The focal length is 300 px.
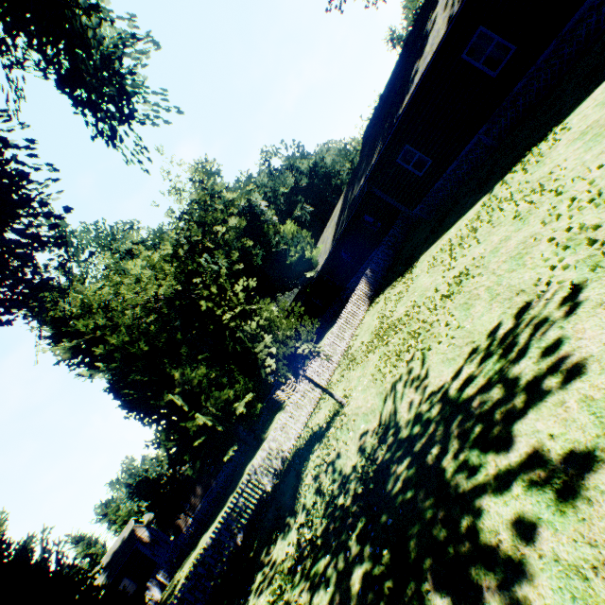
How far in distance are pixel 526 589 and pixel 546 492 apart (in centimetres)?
87

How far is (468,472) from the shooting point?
4.13 m

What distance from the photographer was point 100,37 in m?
11.0

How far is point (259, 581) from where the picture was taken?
9.17 meters

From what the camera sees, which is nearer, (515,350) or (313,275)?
(515,350)

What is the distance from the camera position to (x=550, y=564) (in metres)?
2.64

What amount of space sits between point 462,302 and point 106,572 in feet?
138

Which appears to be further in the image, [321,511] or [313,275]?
[313,275]

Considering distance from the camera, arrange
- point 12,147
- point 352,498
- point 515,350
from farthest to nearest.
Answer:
point 12,147 → point 352,498 → point 515,350

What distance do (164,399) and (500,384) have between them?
2785cm

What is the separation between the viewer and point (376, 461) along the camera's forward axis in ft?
22.6

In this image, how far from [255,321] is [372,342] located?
5353 millimetres

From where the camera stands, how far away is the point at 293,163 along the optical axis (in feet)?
140

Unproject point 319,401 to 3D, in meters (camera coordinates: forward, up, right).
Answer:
(15.21, -4.97, 0.83)

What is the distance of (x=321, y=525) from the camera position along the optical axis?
7.54 m

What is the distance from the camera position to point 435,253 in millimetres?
12273

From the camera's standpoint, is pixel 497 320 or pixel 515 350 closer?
pixel 515 350

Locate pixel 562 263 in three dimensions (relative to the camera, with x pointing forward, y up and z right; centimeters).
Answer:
(489, 63, 421)

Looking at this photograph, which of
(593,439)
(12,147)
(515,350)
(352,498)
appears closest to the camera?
(593,439)

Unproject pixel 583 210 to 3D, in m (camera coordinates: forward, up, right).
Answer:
(5.19, 1.58, 4.83)

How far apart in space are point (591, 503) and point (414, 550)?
2.48 meters

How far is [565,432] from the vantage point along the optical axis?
3211 mm

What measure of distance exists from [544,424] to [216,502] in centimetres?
3275
